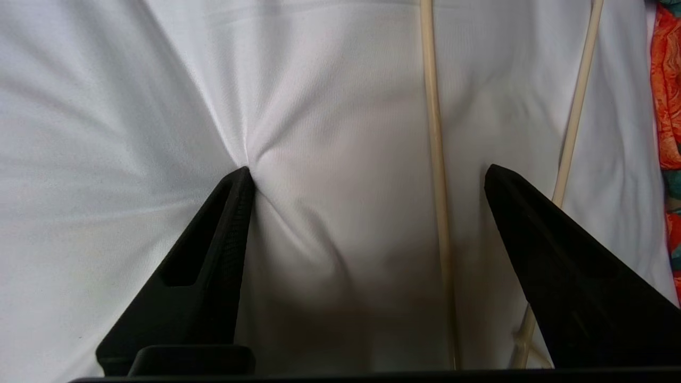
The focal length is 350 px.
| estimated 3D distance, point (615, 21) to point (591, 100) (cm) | 6 |
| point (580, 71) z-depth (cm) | 17 |
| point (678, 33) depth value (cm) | 21 |
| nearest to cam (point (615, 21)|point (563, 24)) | point (563, 24) |
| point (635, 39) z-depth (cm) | 21 |
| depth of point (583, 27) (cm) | 17 |
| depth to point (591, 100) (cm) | 18 |
